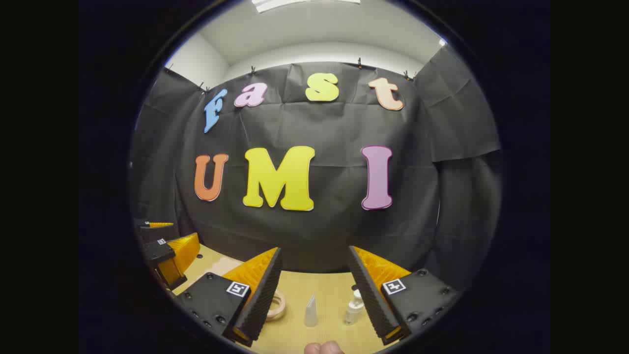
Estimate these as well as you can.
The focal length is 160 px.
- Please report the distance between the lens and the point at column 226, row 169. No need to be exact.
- Its depth is about 79cm.
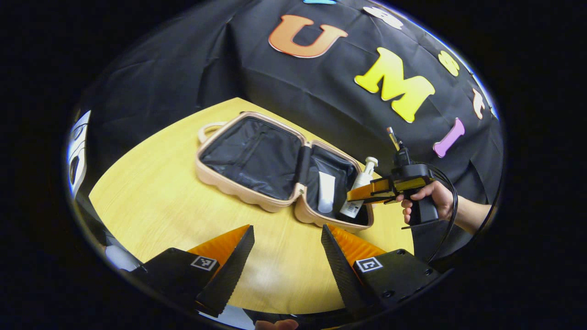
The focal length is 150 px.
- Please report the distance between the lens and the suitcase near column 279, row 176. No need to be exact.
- Its depth is about 32cm.
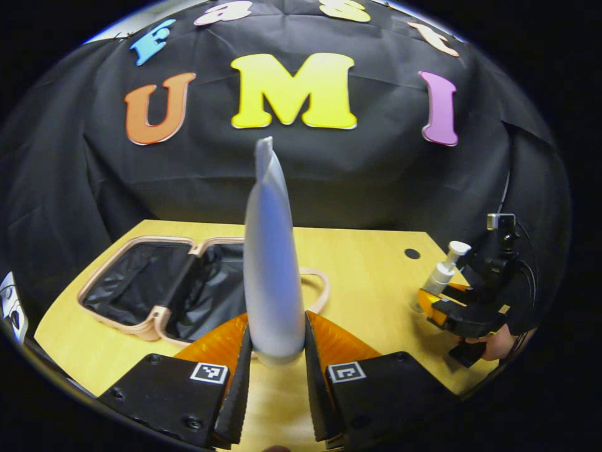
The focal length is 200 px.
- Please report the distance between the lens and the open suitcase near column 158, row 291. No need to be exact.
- Its depth is about 29cm.
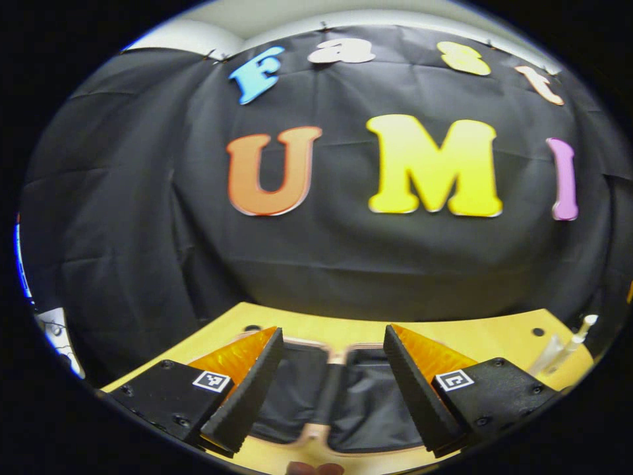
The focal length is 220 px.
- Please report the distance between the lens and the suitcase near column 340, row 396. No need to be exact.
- Its depth is about 23cm.
